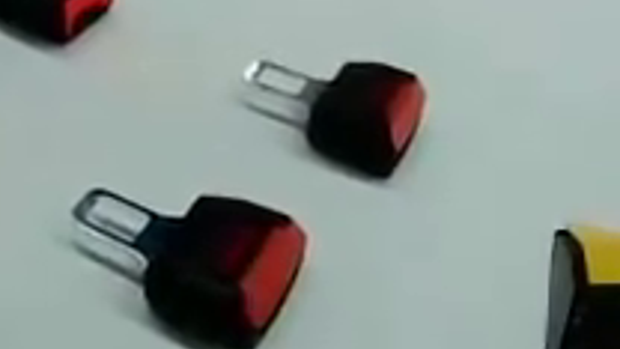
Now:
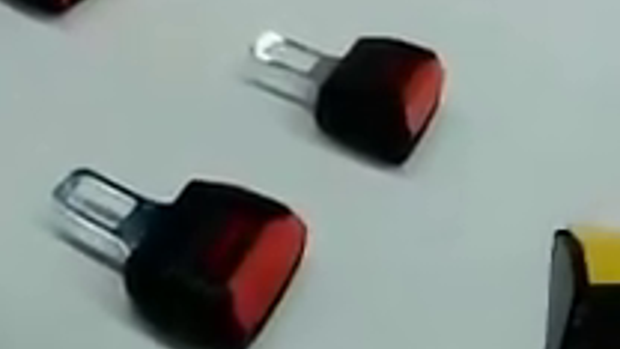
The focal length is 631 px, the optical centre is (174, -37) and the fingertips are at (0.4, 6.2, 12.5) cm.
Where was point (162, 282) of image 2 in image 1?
[179, 287]
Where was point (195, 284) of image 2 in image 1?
[210, 287]
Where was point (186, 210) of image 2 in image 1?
[196, 222]
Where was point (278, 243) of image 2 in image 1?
[281, 249]
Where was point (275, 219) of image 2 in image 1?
[278, 227]
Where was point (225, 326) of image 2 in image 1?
[237, 324]
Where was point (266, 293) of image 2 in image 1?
[273, 294]
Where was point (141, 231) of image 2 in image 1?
[157, 243]
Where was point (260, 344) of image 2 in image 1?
[269, 341]
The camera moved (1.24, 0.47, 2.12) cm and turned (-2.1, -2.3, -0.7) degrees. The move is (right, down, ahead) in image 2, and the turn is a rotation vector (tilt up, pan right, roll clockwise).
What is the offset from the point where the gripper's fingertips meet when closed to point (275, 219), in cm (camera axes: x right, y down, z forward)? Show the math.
Match in image 1: (278, 227)
Lens distortion: too large to triangulate
Depth ≈ 19.0 cm
Right of the camera ≈ 3.3 cm
Down from the camera ≈ 8.3 cm
Offset = (right, down, depth) − fingertips = (3.3, 8.3, 19.0) − (0.4, 6.2, 12.5) = (2.9, 2.1, 6.5) cm
If I closed now, would that point be between the fingertips? no
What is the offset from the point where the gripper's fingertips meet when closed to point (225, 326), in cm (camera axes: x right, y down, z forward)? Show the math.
Match in image 1: (237, 324)
Lens distortion: too large to triangulate
Depth ≈ 16.8 cm
Right of the camera ≈ 1.5 cm
Down from the camera ≈ 11.0 cm
Offset = (right, down, depth) − fingertips = (1.5, 11.0, 16.8) − (0.4, 6.2, 12.5) = (1.1, 4.8, 4.3) cm
If I closed now, would that point be between the fingertips? no
